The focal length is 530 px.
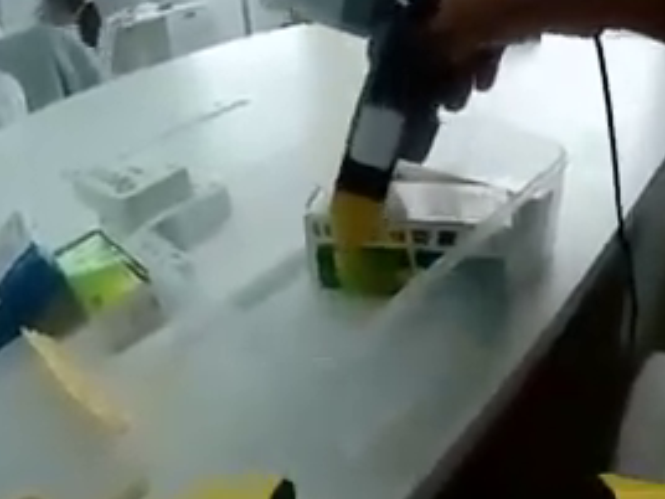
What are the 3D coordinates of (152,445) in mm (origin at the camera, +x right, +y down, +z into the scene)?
(-95, 97, 243)

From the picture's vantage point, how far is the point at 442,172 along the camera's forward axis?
34.8 centimetres

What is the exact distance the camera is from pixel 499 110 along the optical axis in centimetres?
60.8

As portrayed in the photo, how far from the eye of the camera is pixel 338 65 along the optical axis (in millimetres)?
923

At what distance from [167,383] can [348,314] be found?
115 mm

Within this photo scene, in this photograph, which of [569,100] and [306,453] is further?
[569,100]

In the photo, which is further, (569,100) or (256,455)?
(569,100)

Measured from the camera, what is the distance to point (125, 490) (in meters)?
0.22

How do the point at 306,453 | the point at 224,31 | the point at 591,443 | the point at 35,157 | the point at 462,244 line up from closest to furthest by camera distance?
the point at 306,453, the point at 462,244, the point at 591,443, the point at 35,157, the point at 224,31

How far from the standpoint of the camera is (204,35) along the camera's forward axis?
3.15 meters

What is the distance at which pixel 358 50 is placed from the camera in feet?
3.45

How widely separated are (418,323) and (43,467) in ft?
0.74

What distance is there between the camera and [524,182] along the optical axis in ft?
1.13

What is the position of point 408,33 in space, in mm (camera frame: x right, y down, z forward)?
(32, -101, 228)

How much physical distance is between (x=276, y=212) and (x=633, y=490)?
1.246 ft

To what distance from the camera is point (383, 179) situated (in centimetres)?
25.6

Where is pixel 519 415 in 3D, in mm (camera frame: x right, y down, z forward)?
(100, 93, 265)

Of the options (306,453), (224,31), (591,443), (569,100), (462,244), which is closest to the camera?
(306,453)

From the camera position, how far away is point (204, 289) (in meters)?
0.36

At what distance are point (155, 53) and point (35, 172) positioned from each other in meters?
2.60

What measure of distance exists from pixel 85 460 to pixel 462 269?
25.6 centimetres

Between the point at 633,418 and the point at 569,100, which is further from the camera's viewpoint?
the point at 569,100

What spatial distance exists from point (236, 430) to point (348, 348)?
78 mm
